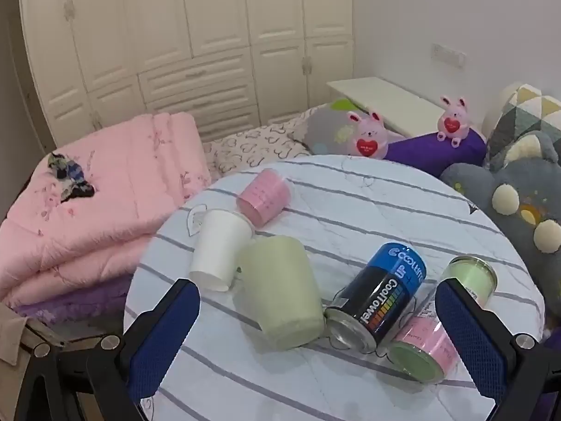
Query: How much distance lies between the pale green cup at (281,290) and the white cup at (225,231), point to point, in millimeters?
Result: Approx. 111 millimeters.
Query: check: width of the pale green cup at (281,290) < 100 millimeters?
Result: Yes.
Query: How far away does the pale green cup at (281,290) sit from the point where this was shot, in millimeters?
Result: Approx. 262 millimeters.
Query: When you look at this picture and think about how far things are from the camera, which would you say is nearer, the pink cup at (266,196) or the white cup at (225,231)?
Result: The white cup.
